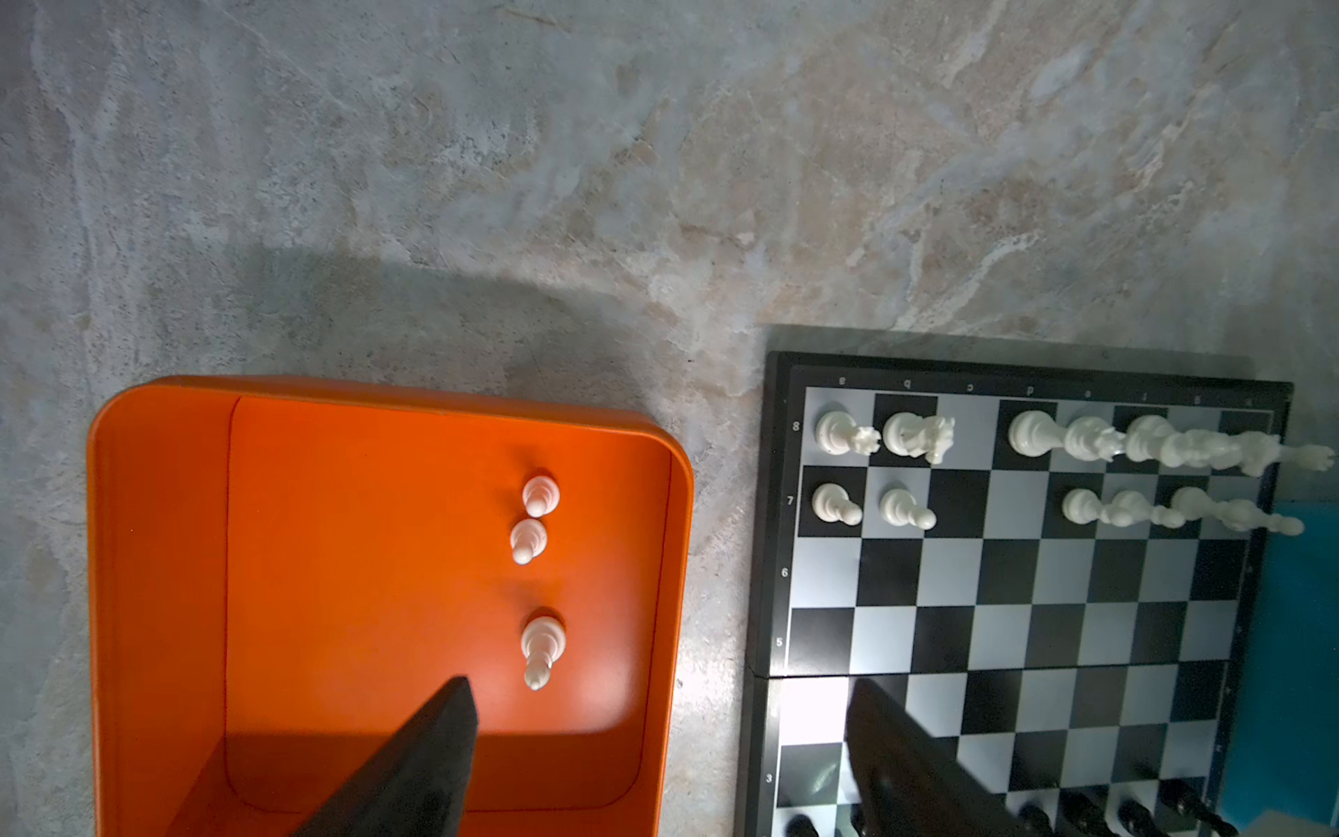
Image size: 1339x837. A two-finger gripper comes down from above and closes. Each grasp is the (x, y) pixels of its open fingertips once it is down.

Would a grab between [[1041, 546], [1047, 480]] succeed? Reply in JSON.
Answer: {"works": false, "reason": "misses"}

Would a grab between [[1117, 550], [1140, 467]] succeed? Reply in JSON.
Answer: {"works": true}

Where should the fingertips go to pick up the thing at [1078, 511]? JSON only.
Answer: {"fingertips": [[1119, 550], [1136, 467]]}

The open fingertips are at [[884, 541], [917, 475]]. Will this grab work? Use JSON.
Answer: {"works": true}

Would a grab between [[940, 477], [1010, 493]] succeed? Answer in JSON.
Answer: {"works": false, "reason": "misses"}

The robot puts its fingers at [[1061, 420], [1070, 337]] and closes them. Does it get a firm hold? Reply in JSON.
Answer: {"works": false, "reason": "finger_hits_object"}

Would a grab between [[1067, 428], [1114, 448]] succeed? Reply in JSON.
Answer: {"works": false, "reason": "too_narrow"}

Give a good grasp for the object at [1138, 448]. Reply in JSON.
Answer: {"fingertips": [[1077, 478], [1084, 399]]}

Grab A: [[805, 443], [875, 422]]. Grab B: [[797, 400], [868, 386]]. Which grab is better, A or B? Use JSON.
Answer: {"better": "A", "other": "slips"}

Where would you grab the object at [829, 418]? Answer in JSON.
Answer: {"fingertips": [[832, 495], [847, 372]]}

